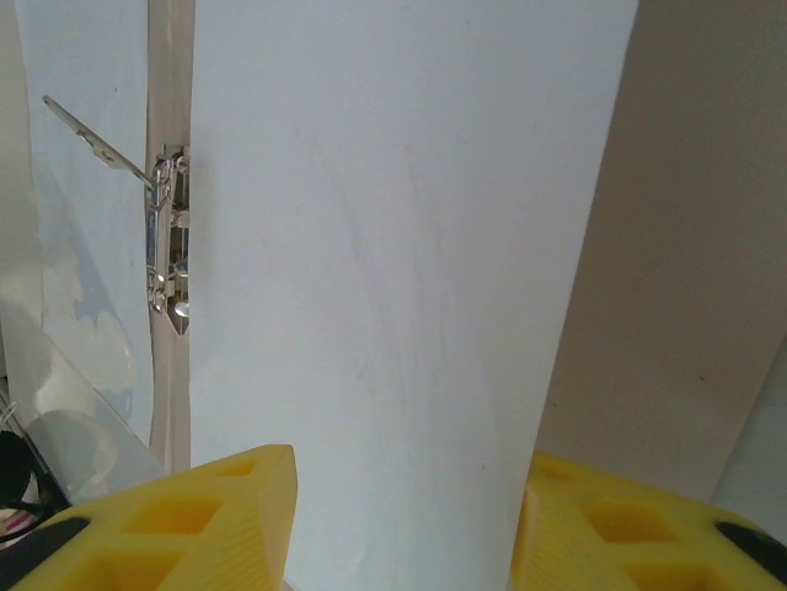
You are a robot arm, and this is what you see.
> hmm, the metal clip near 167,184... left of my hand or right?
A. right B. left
B. left
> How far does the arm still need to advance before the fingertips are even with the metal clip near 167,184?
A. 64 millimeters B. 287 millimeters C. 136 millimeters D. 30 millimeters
C. 136 millimeters
